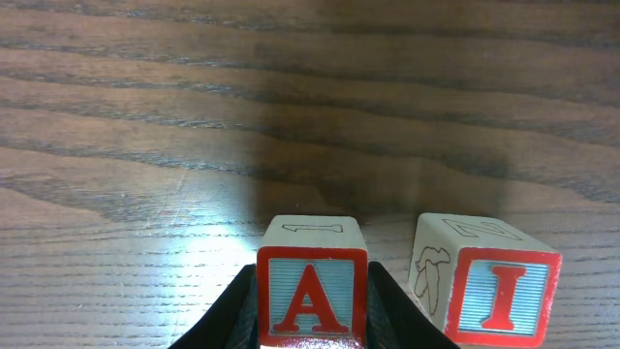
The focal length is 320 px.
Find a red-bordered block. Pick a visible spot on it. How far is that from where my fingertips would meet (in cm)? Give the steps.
Where the fingertips would meet: pixel (306, 288), depth: about 9.5 cm
Red-bordered block: pixel (511, 265), depth: about 8.6 cm
Forward = object depth - fingertip depth = 8.6 - 9.5 = -0.9 cm
Right of the fingertips: about 5.6 cm
Down from the fingertips: about -0.9 cm
Total distance = sqrt(forward^2 + right^2 + down^2) = sqrt((-0.9)^2 + 5.6^2 + (-0.9)^2) = 5.7 cm
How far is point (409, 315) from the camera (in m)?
0.064
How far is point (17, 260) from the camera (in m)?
0.116
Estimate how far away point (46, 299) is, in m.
0.119
